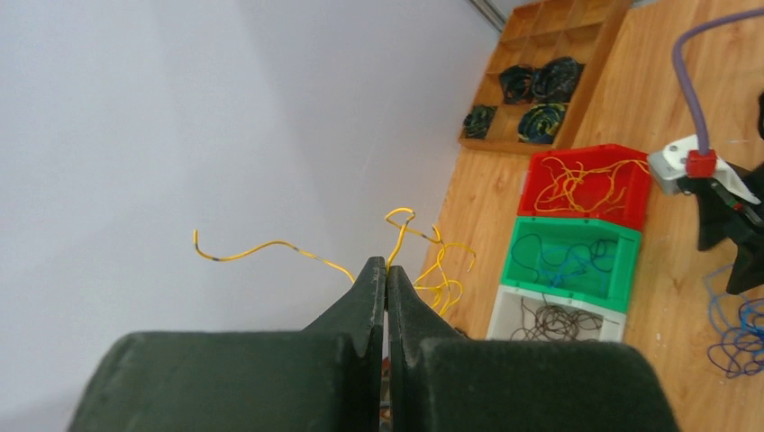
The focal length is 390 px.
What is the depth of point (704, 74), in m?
0.594
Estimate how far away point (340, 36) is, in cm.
74.9
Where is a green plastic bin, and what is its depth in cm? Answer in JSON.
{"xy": [571, 256], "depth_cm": 65.3}
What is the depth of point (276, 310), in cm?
72.0
